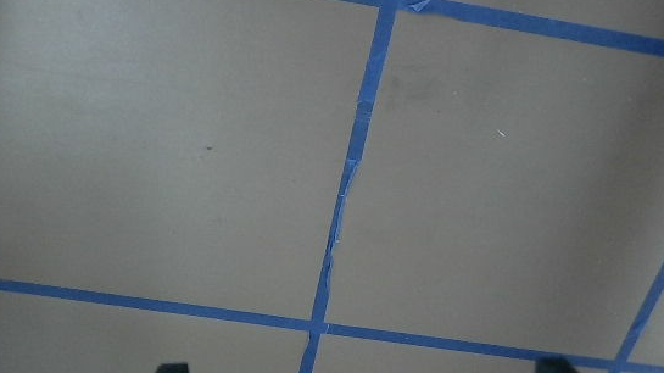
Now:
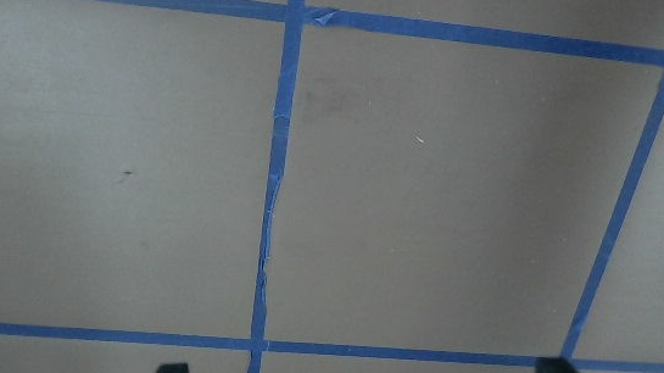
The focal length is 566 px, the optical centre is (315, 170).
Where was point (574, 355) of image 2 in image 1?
[630, 358]
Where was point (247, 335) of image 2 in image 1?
[308, 317]
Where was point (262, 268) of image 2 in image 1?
[330, 252]
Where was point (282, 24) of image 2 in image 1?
[375, 9]
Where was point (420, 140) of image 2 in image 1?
[501, 134]
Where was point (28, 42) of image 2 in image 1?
[124, 12]
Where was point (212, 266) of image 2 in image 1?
[281, 246]
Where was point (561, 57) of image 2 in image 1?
[652, 59]
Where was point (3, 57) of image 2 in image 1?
[97, 27]
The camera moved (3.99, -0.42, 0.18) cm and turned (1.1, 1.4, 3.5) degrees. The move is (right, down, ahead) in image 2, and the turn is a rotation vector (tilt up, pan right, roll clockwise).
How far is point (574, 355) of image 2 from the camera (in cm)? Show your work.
In image 1: (630, 358)
Lens distortion: small
Corrected for the turn = (630, 358) rotated by (-1.1, -1.4, -3.5) degrees = (625, 348)
Disparity in x = 625 - 574 = 51 px
Pixels from centre = 625 - 315 = 310 px
Depth = (focal length * move right - pixels from centre * move ahead) / disparity = (566 * 3.99 - 310 * 0.18) / 51 = (2258.34 - 55.8) / 51 = 2202.54 / 51 = 43.2 cm
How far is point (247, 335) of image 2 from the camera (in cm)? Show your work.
In image 1: (308, 317)
Lens distortion: small
Corrected for the turn = (308, 317) rotated by (-1.1, -1.4, -3.5) degrees = (303, 329)
Disparity in x = 303 - 247 = 56 px
Pixels from centre = 303 - 315 = -12 px
Depth = (focal length * move right - pixels from centre * move ahead) / disparity = (566 * 3.99 - (-12) * 0.18) / 56 = (2258.34 - (-2.16)) / 56 = 2260.5 / 56 = 40.4 cm
